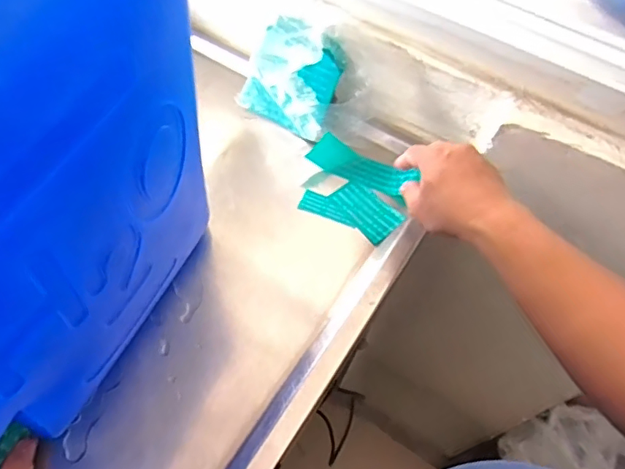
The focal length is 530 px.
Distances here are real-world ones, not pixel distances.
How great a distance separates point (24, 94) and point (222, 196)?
376 millimetres

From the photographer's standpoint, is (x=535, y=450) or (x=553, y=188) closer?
(x=553, y=188)

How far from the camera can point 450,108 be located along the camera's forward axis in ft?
1.99

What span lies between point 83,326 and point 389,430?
1180 millimetres

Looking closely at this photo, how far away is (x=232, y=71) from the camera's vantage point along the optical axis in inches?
27.69

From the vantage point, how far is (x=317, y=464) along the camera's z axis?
128.5 cm

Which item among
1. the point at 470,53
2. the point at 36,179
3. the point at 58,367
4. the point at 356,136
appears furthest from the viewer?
the point at 356,136

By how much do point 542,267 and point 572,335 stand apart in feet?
0.18

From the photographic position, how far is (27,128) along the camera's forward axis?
237 millimetres

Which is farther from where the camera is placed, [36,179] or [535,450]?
[535,450]

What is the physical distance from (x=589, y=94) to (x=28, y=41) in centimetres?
49.5

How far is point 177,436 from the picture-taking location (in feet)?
1.53

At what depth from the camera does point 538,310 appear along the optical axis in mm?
426

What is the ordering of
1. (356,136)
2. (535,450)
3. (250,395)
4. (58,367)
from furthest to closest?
(535,450) > (356,136) > (250,395) > (58,367)

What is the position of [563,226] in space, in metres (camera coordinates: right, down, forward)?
(0.277, -0.008, 0.623)

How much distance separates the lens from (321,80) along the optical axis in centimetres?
62.5

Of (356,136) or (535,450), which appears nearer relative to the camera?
(356,136)

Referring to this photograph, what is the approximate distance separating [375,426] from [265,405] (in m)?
0.98

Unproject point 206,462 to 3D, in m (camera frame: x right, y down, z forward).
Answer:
(-0.093, 0.198, 0.454)

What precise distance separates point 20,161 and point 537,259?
1.192ft

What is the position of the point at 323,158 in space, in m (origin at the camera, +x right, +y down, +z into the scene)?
(0.011, -0.088, 0.623)

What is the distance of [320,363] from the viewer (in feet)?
1.66

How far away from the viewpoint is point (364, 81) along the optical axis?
0.62 m
